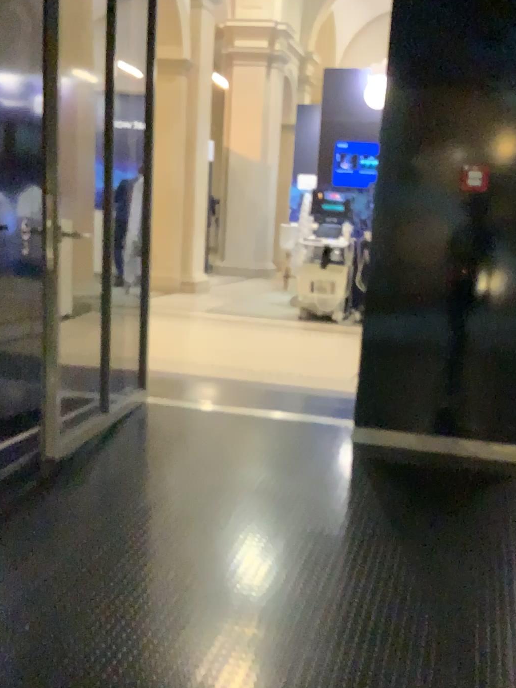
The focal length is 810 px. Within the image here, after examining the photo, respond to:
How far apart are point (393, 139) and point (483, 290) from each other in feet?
3.01

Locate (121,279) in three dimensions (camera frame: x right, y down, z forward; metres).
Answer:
(-0.80, -0.38, 4.86)

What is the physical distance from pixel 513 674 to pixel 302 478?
1622 millimetres

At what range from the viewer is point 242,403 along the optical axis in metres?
4.98

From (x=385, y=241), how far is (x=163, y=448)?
1.60 metres

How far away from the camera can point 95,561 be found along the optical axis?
300cm

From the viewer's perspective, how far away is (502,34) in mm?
3995

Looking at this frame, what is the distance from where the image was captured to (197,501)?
3.56 meters

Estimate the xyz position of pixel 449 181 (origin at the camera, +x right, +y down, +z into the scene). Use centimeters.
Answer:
(99, -84, 418)

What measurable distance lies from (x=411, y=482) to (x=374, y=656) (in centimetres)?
154

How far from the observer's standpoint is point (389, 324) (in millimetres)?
4300

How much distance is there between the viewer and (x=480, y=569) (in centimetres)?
303

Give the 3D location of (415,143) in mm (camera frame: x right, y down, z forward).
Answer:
(815, -1034, 4211)

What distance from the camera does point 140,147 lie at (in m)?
4.97

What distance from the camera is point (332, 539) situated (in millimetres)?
3243

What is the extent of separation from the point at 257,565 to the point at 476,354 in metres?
1.92

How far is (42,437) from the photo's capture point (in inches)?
152
